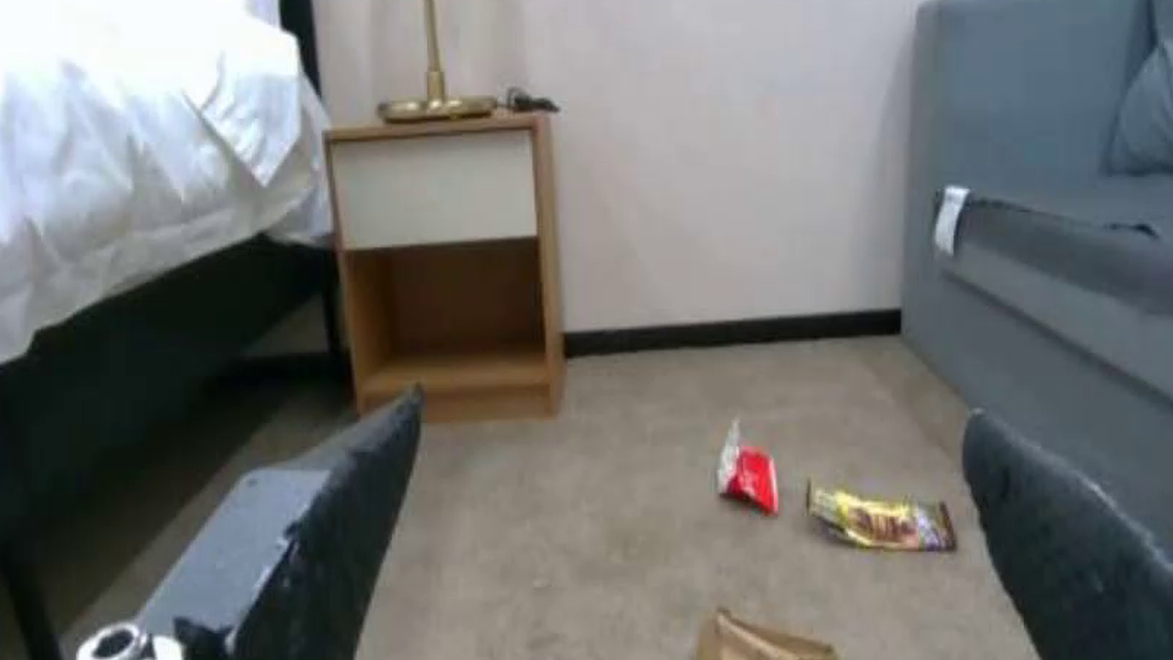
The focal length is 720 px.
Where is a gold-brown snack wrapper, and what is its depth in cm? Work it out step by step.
Pixel: (879, 518)
Opposite edges: (808, 511), (954, 534)
Size in the image = √((954 - 808)² + (534 - 511)²) = 148 px
True size ≈ 20.5 cm
Depth = focal length · true size / size in the image = 720 · 20.5 / 148 = 99.7 cm
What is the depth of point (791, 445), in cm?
129.2
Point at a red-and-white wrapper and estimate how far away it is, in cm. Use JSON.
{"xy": [748, 473], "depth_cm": 114.8}
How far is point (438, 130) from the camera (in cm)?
129.7
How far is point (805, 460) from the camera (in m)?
1.246
